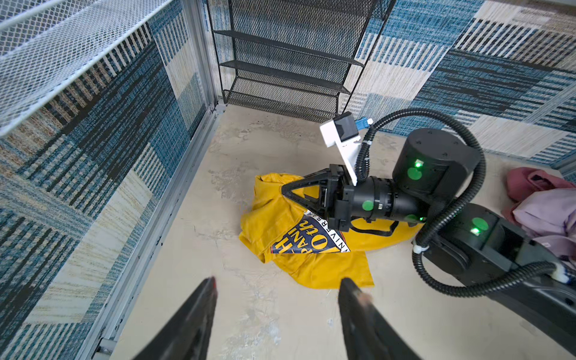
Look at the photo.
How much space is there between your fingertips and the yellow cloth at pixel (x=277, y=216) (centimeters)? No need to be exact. 32 centimeters, roughly.
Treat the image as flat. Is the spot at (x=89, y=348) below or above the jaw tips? The spot at (x=89, y=348) appears below the jaw tips in the image.
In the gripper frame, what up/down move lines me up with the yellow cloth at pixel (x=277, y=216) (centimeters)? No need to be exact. The gripper should go 17 centimeters down.
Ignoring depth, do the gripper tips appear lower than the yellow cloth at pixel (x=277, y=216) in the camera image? Yes.
